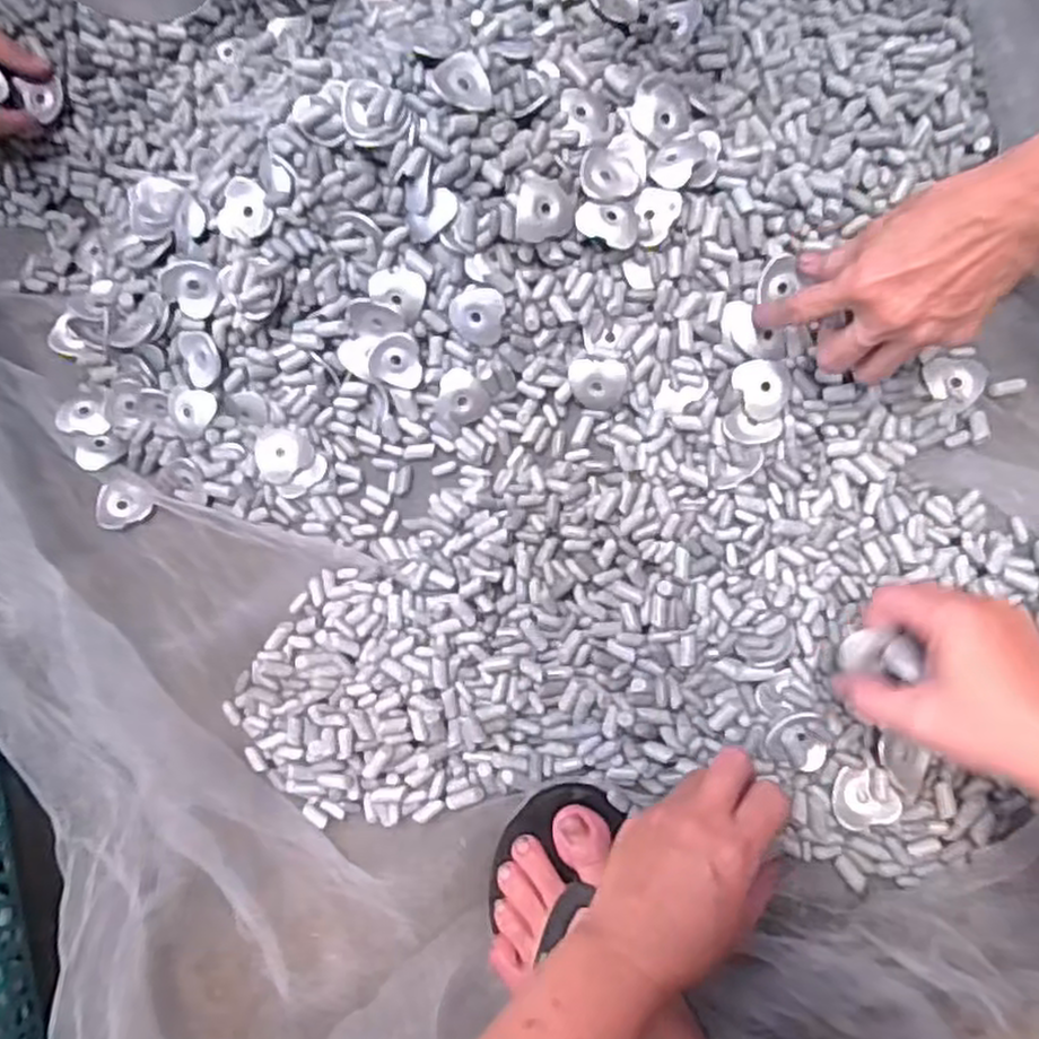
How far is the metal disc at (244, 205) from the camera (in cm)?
50.7
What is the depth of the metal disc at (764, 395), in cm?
50.3
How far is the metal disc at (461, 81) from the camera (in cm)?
46.4
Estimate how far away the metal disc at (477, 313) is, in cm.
50.6
